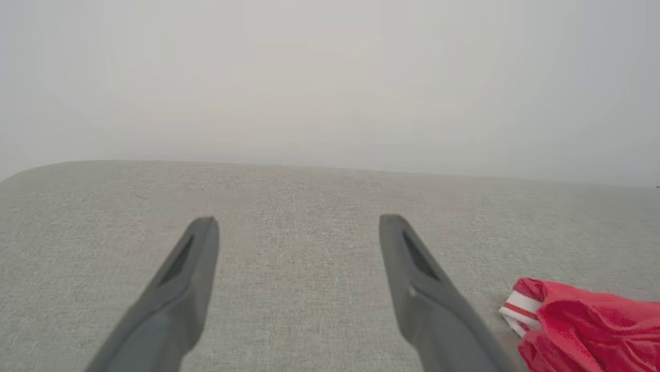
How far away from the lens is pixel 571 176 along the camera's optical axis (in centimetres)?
71.8

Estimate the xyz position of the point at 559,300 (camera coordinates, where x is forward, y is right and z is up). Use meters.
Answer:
(0.205, 0.111, -0.055)

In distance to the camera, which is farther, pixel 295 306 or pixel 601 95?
pixel 601 95

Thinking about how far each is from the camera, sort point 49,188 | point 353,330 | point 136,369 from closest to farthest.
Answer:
1. point 136,369
2. point 353,330
3. point 49,188

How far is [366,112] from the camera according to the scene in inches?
24.36

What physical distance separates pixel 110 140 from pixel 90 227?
30.3 centimetres

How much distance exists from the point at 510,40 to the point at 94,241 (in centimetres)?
59.2

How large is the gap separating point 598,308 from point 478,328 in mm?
177

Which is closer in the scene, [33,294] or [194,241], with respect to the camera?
[194,241]

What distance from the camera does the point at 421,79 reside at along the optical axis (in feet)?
1.98

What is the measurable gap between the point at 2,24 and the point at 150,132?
0.794ft

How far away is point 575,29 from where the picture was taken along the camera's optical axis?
1.959 ft

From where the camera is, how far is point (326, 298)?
0.29 metres

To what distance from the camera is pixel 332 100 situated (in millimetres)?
603

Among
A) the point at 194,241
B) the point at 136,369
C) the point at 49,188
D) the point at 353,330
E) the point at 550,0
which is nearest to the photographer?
the point at 136,369

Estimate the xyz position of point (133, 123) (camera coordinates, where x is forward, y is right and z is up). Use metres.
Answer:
(0.586, -0.295, 0.094)

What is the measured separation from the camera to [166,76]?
21.95 inches

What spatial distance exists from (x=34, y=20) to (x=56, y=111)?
13.0cm

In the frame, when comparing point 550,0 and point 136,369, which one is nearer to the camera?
point 136,369

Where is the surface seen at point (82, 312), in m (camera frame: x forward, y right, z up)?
(0.262, -0.164, -0.084)

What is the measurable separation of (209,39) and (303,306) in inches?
16.31

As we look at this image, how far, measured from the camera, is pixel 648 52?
24.77 inches

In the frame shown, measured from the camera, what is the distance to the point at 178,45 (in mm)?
539
